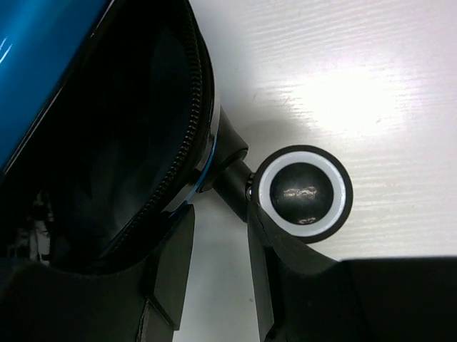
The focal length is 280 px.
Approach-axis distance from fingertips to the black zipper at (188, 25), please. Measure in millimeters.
Something like 35 millimeters.
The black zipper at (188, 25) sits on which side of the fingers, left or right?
left
